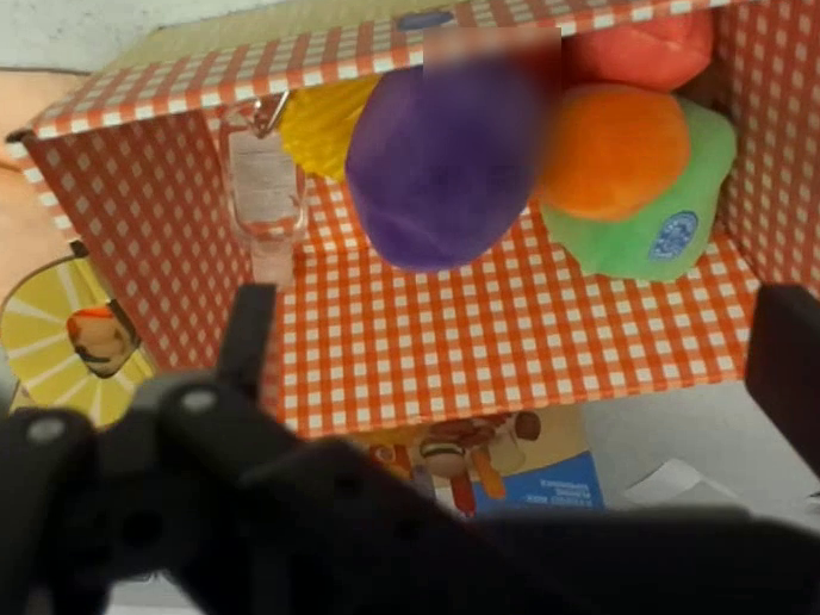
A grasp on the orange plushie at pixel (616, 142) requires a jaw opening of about 4.8 cm.
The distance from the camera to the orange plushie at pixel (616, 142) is 29.2 cm.
